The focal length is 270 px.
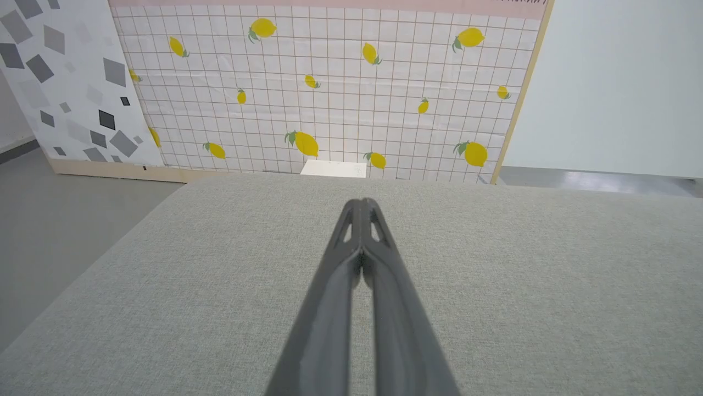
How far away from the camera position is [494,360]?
0.645 feet

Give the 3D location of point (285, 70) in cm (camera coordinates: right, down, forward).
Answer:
(-19.3, -35.4, 82.1)

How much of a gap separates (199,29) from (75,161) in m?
0.824

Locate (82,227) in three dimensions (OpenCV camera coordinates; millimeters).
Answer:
(-887, 135, 864)

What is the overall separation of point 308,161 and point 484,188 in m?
0.653

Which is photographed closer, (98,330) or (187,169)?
(98,330)

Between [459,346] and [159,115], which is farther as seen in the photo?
[159,115]

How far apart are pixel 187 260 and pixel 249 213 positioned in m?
0.094

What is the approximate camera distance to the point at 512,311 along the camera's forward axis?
23.2 cm

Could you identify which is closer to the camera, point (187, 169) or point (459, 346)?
point (459, 346)

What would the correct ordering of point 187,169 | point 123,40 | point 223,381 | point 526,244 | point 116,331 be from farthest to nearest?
point 187,169 → point 123,40 → point 526,244 → point 116,331 → point 223,381

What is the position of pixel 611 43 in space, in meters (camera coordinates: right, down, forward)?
(0.870, -0.475, 0.851)

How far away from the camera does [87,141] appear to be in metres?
1.007

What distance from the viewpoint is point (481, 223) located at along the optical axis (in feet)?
1.113

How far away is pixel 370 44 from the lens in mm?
767

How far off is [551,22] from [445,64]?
41.1cm

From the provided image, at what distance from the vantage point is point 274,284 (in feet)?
0.848

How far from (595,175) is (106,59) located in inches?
73.50

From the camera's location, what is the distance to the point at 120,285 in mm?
258

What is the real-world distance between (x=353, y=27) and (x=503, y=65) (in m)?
0.440

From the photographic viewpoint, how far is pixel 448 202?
382 mm

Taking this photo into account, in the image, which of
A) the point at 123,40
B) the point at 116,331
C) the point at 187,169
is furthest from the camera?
the point at 187,169

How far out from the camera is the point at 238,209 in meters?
0.366
